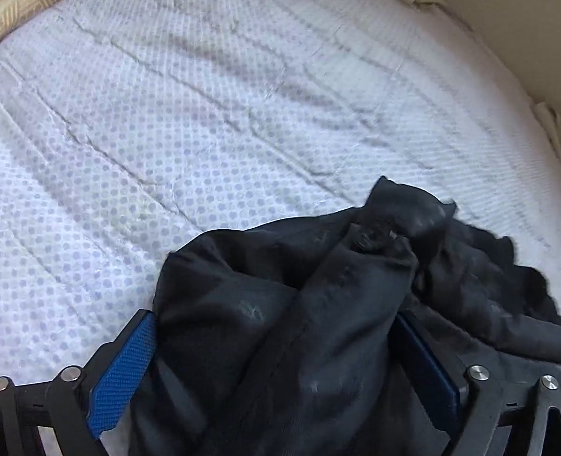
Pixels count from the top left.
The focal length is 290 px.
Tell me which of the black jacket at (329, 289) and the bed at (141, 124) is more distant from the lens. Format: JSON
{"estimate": "bed"}
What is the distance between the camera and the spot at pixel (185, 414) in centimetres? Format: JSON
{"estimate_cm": 8.7}
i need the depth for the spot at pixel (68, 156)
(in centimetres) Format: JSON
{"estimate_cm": 13.5}
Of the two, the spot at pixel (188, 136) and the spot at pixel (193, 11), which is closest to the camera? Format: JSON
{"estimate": "spot at pixel (188, 136)"}
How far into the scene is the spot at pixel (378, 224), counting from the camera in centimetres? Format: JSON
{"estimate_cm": 11.4}
